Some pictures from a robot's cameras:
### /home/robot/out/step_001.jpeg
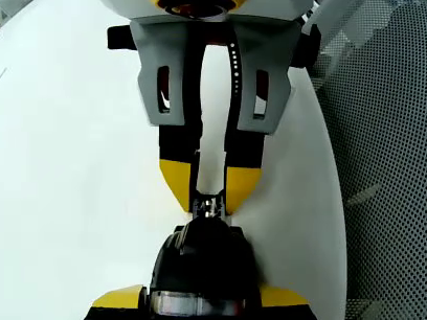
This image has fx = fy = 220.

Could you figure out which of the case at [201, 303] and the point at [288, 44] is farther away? point at [288, 44]
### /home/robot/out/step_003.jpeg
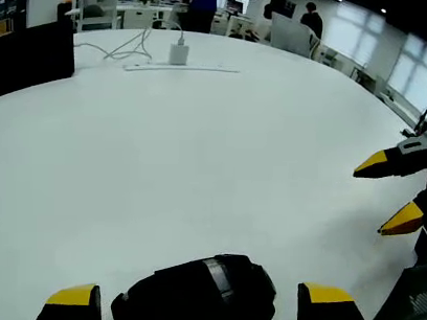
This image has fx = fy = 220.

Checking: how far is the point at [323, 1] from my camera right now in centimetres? 392.3
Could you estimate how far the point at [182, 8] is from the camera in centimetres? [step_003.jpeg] 229.8
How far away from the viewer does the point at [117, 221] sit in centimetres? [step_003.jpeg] 17.9
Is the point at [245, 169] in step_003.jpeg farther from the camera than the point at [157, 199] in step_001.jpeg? yes
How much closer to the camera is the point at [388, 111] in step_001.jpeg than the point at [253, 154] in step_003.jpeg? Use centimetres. 13.9
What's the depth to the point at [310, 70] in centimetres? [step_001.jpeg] 26.6
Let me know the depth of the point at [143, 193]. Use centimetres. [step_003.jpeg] 20.9
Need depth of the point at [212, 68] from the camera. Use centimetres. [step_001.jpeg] 24.1
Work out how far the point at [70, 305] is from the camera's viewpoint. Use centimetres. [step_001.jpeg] 12.5
